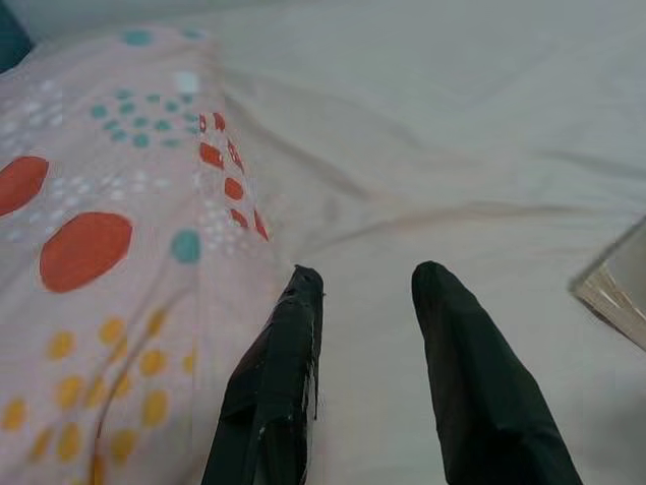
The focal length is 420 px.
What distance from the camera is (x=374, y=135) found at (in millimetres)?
518

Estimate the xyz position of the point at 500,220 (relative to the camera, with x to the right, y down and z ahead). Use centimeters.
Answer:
(18.4, -2.3, 42.9)

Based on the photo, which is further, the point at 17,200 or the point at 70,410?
the point at 17,200

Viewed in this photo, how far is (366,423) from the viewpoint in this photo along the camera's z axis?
330mm

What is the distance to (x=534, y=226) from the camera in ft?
1.38

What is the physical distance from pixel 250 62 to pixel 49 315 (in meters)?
0.54

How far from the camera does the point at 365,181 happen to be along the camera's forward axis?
474 mm

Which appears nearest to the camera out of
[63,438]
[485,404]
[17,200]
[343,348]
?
[485,404]

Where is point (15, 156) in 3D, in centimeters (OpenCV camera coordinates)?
(-25.0, -7.0, 33.9)

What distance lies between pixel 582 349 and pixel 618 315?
1.73 inches

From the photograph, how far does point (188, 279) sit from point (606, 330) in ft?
1.14

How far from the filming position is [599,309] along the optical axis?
1.188 feet

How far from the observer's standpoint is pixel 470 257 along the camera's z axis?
408mm

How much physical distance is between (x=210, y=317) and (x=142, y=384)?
2.03 inches

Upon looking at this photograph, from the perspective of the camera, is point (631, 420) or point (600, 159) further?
point (600, 159)

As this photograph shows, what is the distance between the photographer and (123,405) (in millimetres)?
209

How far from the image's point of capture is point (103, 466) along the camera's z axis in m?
0.19

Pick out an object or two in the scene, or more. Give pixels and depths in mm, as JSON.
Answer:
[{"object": "pink pillow", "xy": [90, 232], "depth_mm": 273}]
